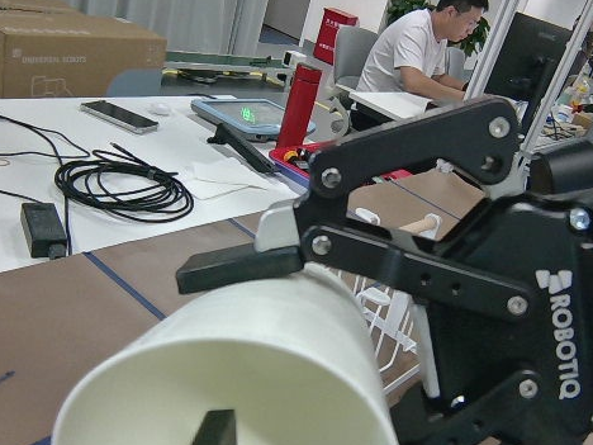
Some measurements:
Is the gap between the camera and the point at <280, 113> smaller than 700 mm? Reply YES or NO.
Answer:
NO.
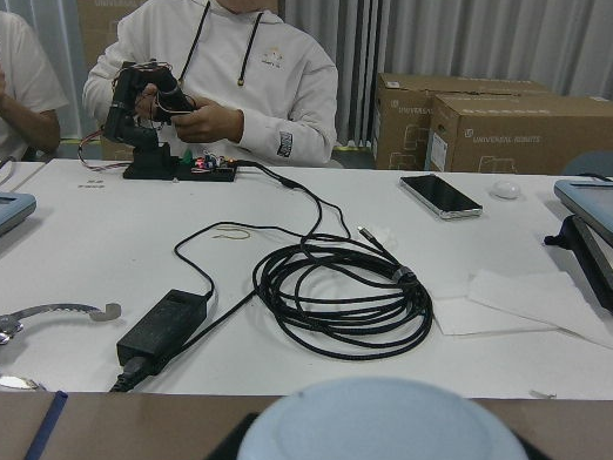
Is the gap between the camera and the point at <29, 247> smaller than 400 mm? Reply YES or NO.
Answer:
NO.
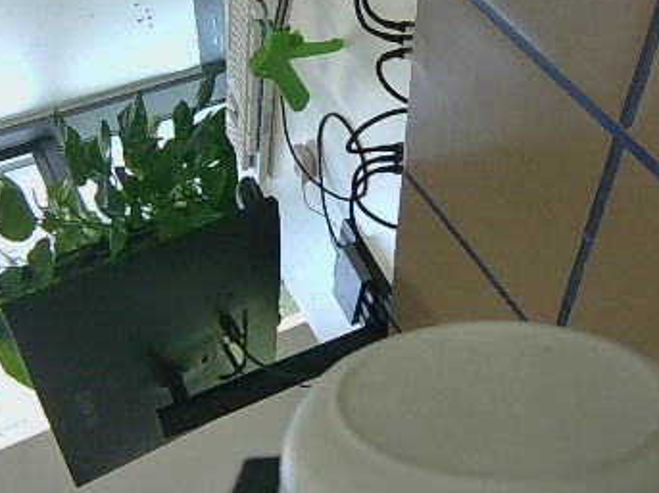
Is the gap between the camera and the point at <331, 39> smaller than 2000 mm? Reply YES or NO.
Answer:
YES.
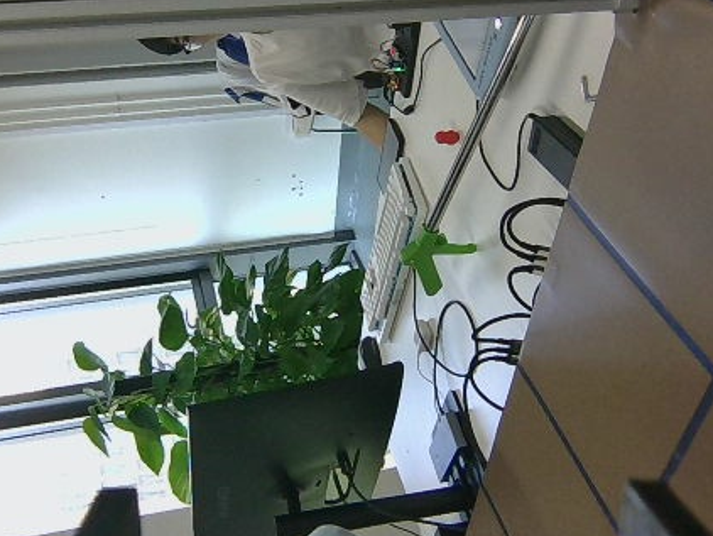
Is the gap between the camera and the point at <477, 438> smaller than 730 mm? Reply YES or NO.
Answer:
NO.
